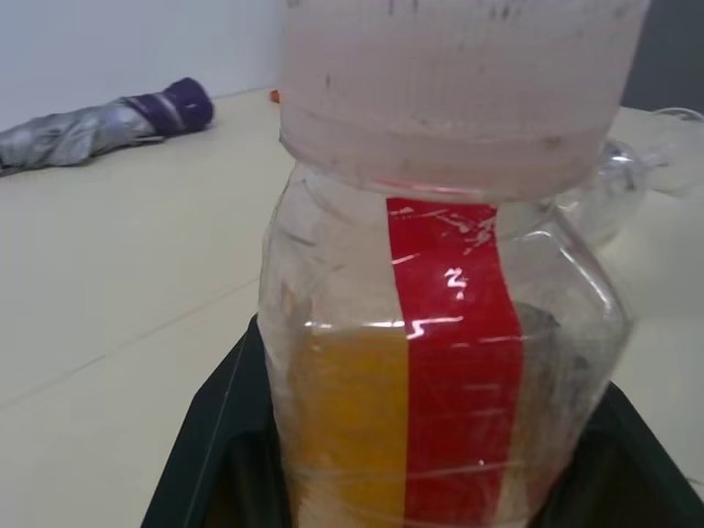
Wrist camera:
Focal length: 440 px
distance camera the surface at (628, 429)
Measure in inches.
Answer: 2.5 in
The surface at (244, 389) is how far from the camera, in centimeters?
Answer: 6.6 cm
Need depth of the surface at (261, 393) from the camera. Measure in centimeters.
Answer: 6.5 cm
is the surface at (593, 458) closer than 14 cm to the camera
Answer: yes
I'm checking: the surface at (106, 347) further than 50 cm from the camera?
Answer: no
